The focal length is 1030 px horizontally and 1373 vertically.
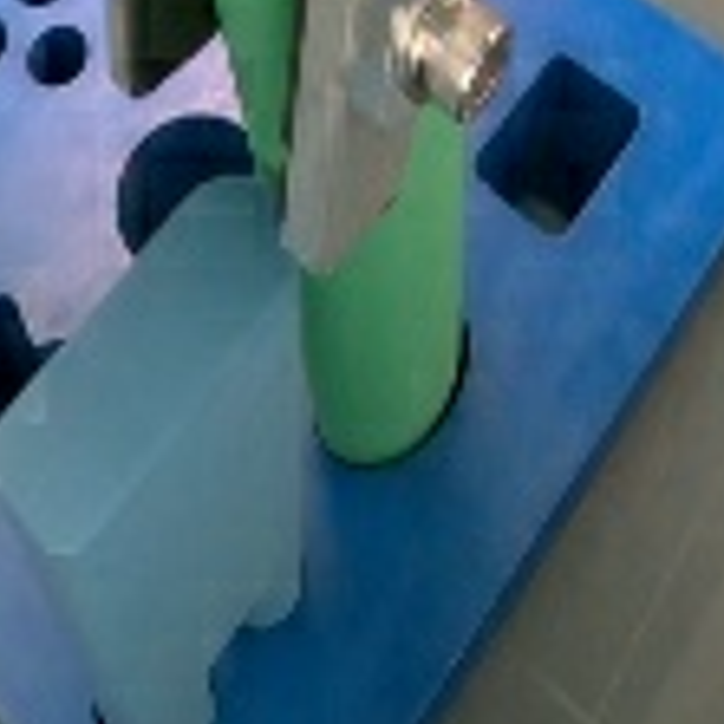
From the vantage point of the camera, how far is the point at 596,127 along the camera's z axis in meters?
0.302

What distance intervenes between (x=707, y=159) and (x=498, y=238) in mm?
57

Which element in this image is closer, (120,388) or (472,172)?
(120,388)

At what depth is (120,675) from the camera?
172 millimetres

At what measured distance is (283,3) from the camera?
13.2 cm

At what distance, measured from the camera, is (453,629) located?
231 mm

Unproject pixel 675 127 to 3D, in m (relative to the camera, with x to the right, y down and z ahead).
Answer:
(0.080, -0.046, 0.283)

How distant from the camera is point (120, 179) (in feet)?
0.873

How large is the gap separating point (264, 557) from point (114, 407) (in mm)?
57

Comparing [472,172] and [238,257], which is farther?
[472,172]

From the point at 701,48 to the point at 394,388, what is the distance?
129 millimetres

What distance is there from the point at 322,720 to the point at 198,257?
91 millimetres

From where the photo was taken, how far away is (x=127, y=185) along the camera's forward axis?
269 mm

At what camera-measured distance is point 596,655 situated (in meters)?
0.285

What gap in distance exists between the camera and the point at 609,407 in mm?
253

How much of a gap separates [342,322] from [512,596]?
88mm

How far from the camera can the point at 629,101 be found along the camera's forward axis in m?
0.286

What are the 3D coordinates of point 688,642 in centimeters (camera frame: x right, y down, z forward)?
(8.4, 5.5, 28.8)

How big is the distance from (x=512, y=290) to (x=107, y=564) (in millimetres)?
139

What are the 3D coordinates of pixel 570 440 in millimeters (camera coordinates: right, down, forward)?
(47, 13, 249)
